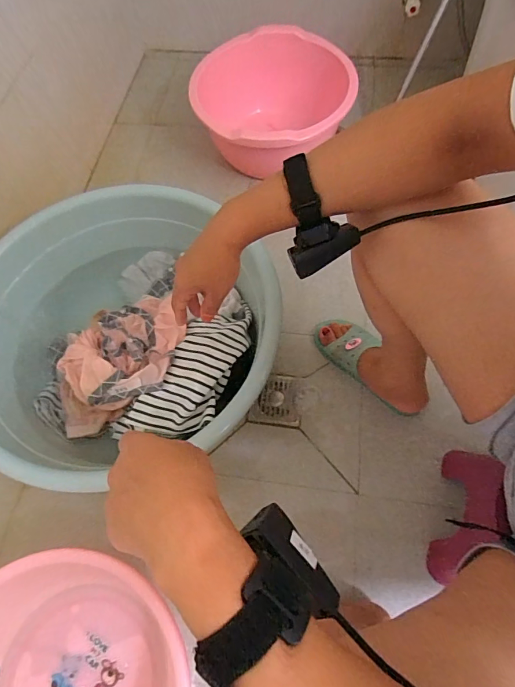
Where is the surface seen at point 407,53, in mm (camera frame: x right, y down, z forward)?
(422, -816, 1149)

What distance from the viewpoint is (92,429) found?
0.718m

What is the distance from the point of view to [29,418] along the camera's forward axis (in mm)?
712

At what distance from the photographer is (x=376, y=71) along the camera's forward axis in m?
1.174

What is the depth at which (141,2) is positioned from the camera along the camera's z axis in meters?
1.145

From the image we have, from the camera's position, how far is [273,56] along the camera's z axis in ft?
3.359

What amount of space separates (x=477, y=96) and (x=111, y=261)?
0.700 m

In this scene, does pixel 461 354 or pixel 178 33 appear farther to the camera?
pixel 178 33

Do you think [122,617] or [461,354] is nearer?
[461,354]

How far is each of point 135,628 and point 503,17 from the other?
1.347 meters

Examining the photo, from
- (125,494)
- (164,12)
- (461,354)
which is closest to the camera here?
(125,494)

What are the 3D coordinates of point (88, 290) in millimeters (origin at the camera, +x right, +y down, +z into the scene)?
(-347, -109, 838)

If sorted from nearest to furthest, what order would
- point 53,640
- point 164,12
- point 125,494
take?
point 125,494 < point 53,640 < point 164,12

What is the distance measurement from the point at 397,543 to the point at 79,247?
790mm

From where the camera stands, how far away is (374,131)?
13.92 inches

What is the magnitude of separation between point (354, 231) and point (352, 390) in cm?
45.8

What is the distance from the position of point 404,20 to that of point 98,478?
1.321m

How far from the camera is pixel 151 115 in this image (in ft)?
3.945

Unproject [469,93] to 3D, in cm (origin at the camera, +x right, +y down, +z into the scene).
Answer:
(16.9, -19.9, 32.6)

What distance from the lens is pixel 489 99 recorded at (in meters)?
0.320

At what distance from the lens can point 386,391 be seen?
2.322 ft

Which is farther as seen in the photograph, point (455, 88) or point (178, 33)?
point (178, 33)

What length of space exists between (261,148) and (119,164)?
420mm
